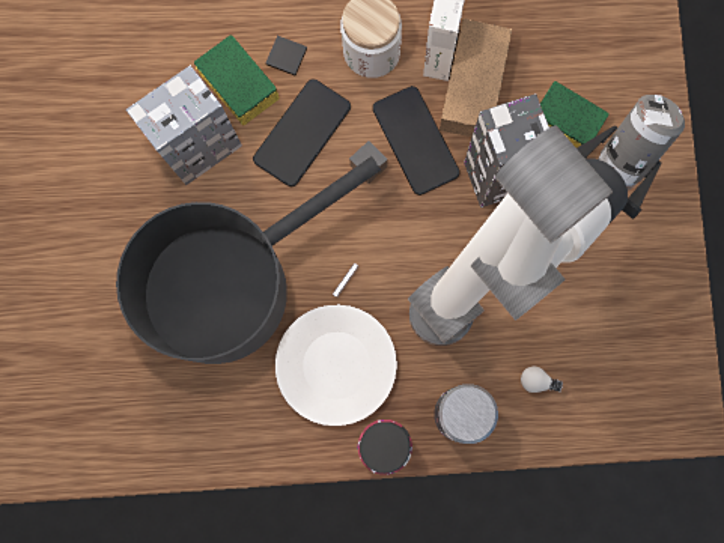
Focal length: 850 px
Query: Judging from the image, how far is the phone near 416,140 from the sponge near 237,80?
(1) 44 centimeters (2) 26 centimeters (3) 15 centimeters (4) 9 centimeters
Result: 2
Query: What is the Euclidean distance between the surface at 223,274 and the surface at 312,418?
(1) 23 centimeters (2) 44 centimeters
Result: 1
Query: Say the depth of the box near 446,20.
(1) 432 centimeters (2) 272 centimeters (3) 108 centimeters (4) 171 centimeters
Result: 3
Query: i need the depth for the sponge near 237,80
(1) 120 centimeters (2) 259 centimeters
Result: 1
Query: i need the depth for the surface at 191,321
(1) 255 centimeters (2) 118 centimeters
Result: 2
